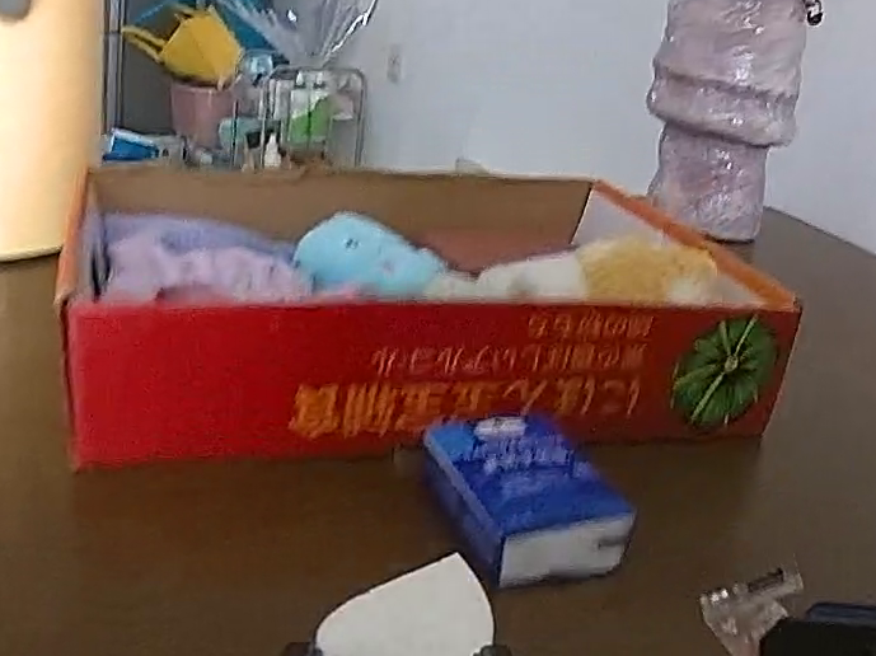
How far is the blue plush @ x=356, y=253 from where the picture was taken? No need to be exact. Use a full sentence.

Looking through the camera, the blue plush @ x=356, y=253 is about 51 centimetres away.

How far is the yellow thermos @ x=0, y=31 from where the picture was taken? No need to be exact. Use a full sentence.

Looking through the camera, the yellow thermos @ x=0, y=31 is about 50 centimetres away.

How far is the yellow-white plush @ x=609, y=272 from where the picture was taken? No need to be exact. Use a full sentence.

Looking through the camera, the yellow-white plush @ x=609, y=272 is about 47 centimetres away.

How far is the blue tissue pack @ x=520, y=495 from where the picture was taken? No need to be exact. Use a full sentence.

Looking through the camera, the blue tissue pack @ x=520, y=495 is about 33 centimetres away.

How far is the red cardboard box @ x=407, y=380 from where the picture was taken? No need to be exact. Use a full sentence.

Looking through the camera, the red cardboard box @ x=407, y=380 is about 38 centimetres away.

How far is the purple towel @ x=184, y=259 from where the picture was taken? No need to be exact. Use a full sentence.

Looking through the camera, the purple towel @ x=184, y=259 is about 44 centimetres away.

